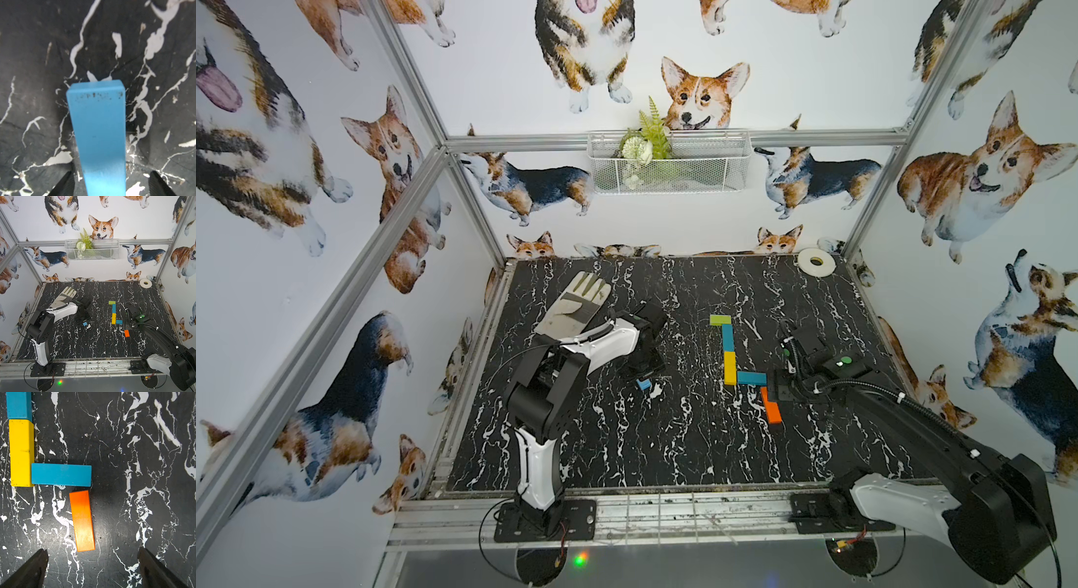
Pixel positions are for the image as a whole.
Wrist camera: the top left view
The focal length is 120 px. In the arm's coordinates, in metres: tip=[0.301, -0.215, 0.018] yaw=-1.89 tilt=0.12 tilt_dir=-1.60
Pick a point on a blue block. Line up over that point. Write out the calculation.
Blue block: at (98, 133)
Spot straight below the gripper: (112, 177)
Error right in the picture ≈ -0.009 m
Error up in the picture ≈ 0.047 m
Picture right, in the arm's axes = (cos(yaw), sin(yaw)) = (cos(-1.89), sin(-1.89)) = (-0.314, -0.949)
Picture up, in the arm's axes = (-sin(yaw), cos(yaw)) = (0.949, -0.314)
Move = error right × picture right + error up × picture up = -0.009 × (-0.314, -0.949) + 0.047 × (0.949, -0.314) = (0.047, -0.006) m
Target = tip + move = (0.301, -0.215) + (0.047, -0.006) = (0.348, -0.221) m
Length of the move = √(0.047² + (-0.006)²) = 0.047 m
Lined up before moving (within 0.02 m)? 0.047 ≥ 0.02, so no
